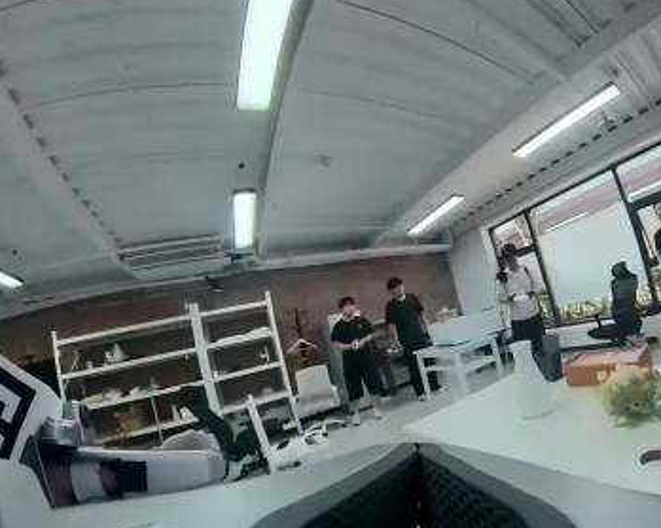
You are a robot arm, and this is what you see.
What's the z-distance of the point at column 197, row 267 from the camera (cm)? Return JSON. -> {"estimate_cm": 408.2}
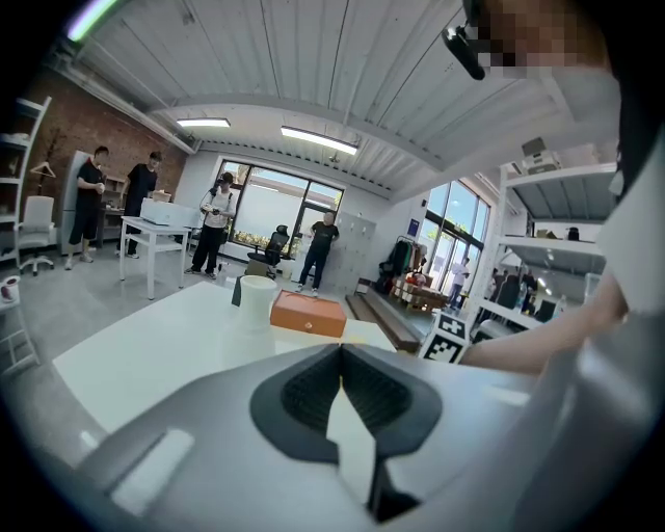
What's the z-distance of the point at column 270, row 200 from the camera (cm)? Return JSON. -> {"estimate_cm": 367.6}
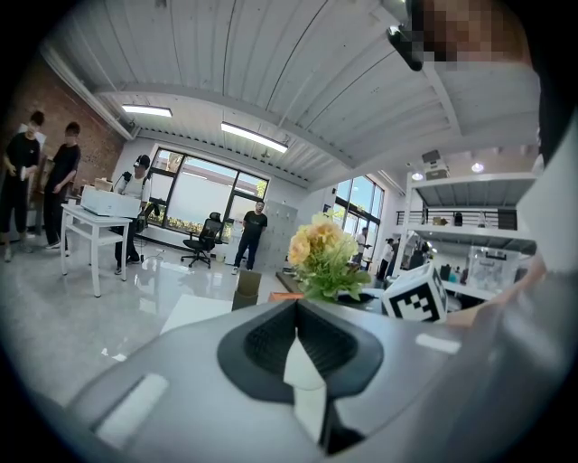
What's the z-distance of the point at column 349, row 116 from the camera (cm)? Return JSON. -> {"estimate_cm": 146.6}
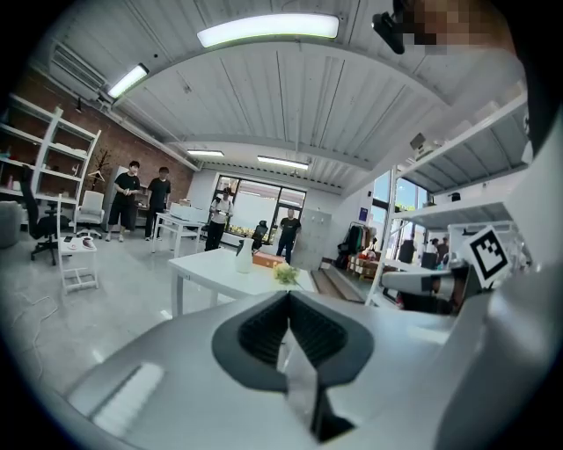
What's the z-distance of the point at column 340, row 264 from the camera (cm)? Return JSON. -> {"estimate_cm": 365.2}
